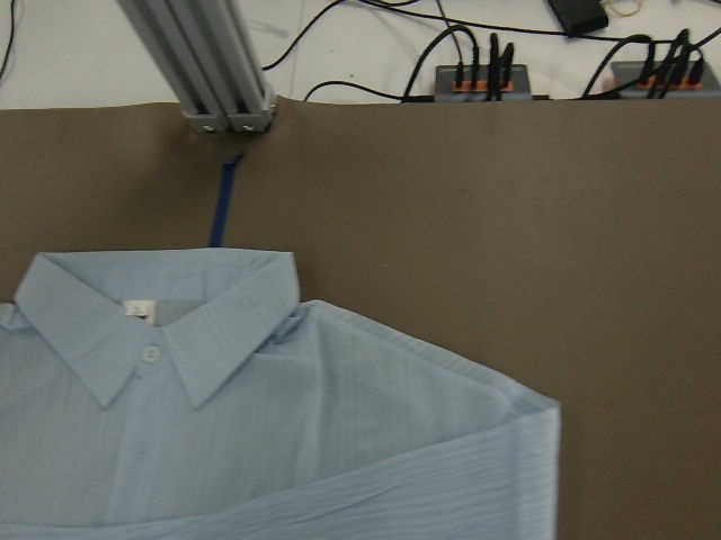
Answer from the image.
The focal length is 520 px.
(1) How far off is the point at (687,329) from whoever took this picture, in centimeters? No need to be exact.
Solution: About 34 cm from the camera.
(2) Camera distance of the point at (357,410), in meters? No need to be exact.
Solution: Approximately 0.35 m.
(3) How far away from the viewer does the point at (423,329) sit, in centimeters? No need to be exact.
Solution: 36 cm.
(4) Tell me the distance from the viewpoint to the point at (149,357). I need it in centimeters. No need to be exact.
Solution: Close to 37 cm.
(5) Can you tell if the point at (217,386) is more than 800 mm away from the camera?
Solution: no
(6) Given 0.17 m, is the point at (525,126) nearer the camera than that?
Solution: no
